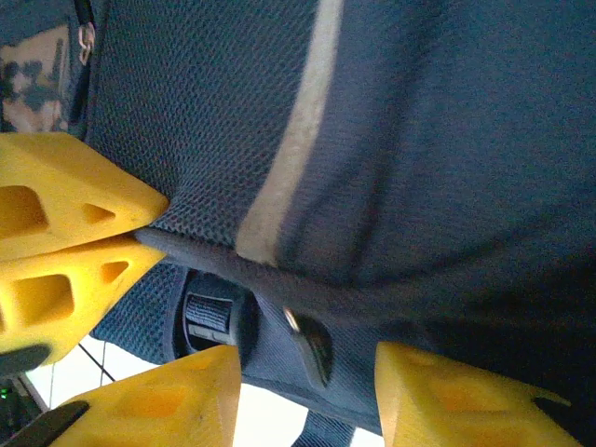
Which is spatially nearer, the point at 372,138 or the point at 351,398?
the point at 372,138

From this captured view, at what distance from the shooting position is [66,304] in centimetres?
8.9

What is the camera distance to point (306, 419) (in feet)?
0.540

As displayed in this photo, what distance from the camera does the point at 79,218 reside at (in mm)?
80

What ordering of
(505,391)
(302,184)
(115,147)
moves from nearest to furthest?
(505,391)
(302,184)
(115,147)

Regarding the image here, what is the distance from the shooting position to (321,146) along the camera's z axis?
83mm

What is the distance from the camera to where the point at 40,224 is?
81 mm

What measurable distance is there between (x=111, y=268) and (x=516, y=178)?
3.66 inches

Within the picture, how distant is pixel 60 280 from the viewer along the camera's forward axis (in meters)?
0.090

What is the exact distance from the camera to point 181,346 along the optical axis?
0.127 metres

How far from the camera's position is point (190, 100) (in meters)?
0.099

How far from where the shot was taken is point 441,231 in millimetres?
80

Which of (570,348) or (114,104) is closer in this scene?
(570,348)

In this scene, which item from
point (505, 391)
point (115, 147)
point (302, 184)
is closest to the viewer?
point (505, 391)

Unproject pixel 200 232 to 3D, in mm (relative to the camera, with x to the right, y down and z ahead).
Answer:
(-23, 1, 87)

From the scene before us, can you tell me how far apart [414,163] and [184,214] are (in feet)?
0.182

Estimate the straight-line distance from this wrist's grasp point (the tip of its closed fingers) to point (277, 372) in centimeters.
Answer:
4.0

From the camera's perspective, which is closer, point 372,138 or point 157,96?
point 372,138

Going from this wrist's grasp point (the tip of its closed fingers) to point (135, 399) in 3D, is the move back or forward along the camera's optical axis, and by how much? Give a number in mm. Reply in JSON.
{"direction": "back", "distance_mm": 24}

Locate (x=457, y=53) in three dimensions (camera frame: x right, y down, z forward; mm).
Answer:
(33, -36, 75)

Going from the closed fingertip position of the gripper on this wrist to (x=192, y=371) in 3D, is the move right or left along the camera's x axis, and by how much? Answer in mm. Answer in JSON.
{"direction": "left", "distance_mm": 24}

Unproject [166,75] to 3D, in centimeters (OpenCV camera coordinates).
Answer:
(-3.7, -4.3, 10.3)

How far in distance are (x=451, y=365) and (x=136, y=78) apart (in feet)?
0.369

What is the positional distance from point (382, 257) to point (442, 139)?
1.15 inches

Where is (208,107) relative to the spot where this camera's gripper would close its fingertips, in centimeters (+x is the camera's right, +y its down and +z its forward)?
(-2.6, -6.6, 0.3)

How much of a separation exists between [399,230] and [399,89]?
0.100ft
